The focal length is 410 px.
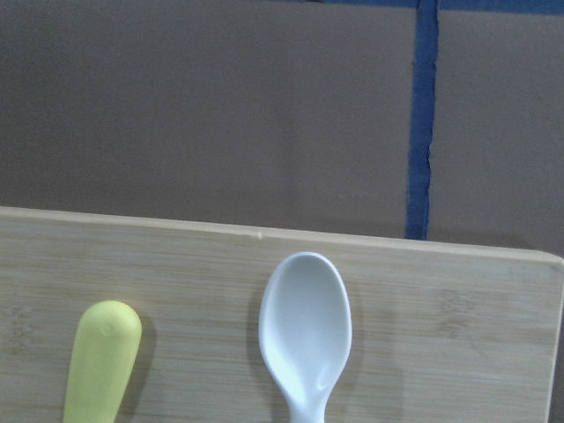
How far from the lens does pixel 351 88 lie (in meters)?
0.165

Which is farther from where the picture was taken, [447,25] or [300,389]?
[447,25]

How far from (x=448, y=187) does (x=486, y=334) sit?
5.9 centimetres

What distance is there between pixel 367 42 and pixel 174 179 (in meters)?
0.095

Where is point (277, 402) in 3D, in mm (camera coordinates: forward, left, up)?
(157, 2, -72)

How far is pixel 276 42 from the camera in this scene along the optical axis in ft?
0.535

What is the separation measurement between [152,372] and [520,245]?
6.13 inches

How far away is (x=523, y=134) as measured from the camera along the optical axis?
0.168 metres

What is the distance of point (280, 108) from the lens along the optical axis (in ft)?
0.540

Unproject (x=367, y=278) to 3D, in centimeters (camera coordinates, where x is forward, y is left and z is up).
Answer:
(15.5, -3.2, -2.5)

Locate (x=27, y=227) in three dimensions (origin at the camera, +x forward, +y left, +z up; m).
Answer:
(0.150, 0.093, -0.005)

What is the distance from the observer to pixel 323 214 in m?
0.167

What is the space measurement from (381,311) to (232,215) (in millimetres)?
69

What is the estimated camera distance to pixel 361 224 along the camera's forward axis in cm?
16.8

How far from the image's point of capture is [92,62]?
0.531ft

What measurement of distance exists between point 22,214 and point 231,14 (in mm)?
110

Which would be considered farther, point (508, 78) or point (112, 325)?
point (508, 78)

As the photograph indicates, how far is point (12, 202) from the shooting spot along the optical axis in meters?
0.164

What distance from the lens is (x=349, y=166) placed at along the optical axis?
16.7 centimetres

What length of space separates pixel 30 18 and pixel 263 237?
0.415ft

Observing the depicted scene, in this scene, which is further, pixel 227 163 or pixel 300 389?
pixel 227 163
